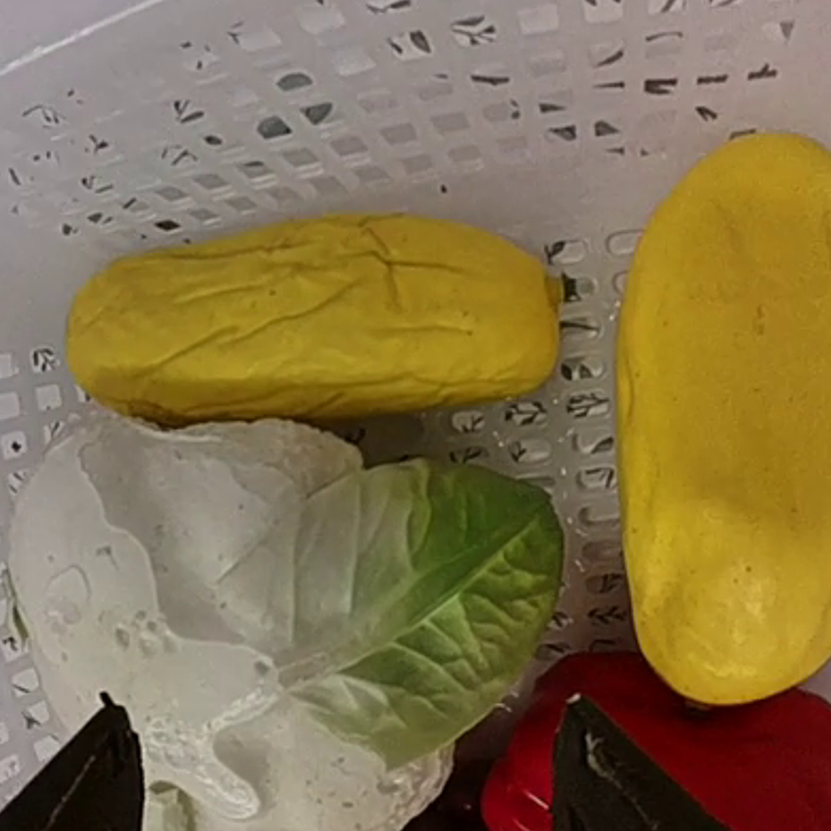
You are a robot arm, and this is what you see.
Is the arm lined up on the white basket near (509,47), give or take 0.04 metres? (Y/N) N
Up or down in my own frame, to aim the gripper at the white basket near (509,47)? up
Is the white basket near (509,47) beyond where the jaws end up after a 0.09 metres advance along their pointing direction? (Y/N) N
